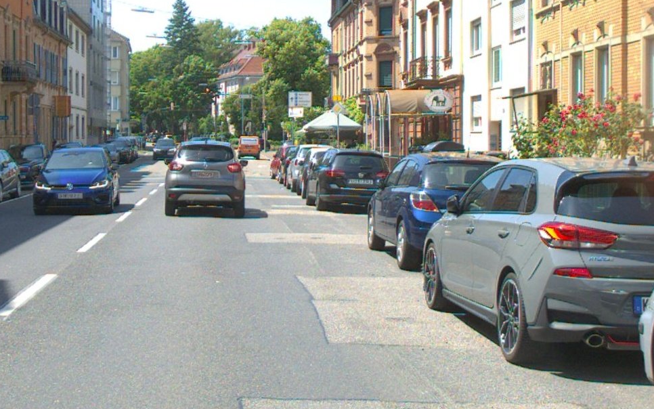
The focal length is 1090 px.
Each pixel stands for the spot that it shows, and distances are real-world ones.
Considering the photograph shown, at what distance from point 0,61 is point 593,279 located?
46749 mm

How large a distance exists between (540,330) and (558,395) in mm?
540

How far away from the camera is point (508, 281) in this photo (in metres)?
7.83

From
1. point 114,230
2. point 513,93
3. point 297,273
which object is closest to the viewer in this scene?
point 297,273

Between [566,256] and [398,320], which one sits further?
[398,320]

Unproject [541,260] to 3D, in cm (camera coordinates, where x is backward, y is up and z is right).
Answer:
(-773, -37, 148)

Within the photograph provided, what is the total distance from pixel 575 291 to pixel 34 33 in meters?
55.9

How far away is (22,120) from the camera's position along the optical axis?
184ft

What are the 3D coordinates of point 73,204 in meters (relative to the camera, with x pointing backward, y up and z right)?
(-24.38, -0.02, -5.73)

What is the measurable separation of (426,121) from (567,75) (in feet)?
73.5

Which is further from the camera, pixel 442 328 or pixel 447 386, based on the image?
pixel 442 328

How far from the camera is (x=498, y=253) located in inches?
304

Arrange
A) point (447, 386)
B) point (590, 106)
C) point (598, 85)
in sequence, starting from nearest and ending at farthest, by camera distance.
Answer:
point (447, 386) → point (590, 106) → point (598, 85)

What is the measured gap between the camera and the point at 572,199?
7689mm

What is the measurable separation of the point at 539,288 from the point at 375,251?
9089 mm

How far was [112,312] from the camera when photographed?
10.1 meters

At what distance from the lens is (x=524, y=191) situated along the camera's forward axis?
780cm

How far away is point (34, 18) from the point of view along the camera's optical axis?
2329 inches

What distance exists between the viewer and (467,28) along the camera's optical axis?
1668 inches

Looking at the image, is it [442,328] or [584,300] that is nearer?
[584,300]

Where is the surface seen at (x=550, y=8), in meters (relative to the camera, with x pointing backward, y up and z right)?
(-30.99, 5.25, 6.25)

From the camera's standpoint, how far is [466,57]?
4290cm

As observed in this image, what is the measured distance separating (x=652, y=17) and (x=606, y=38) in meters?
2.78
